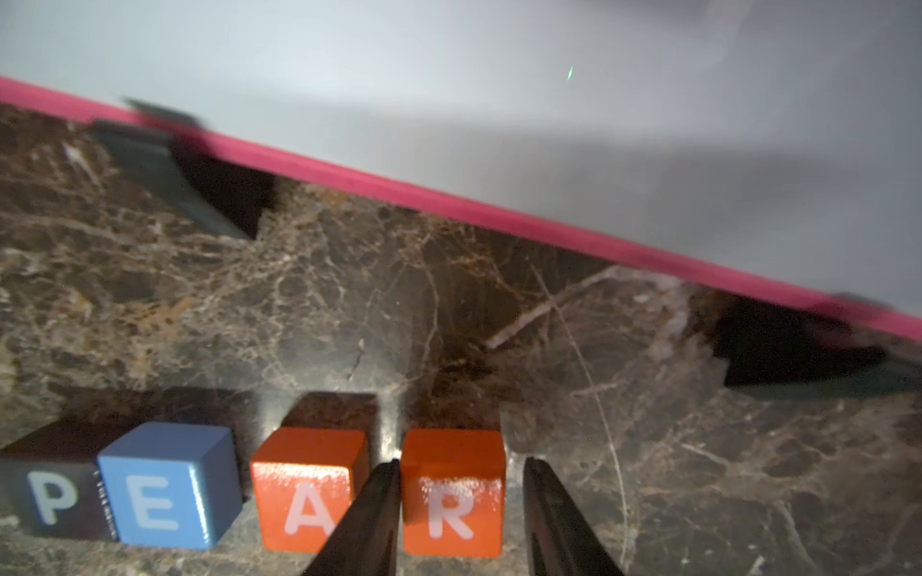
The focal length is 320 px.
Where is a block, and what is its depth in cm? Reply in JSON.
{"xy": [453, 462], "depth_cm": 8.8}
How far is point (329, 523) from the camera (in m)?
0.095
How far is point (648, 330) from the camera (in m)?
0.092
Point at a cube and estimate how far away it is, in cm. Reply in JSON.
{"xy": [168, 466], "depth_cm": 9.2}
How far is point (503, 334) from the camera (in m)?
0.094
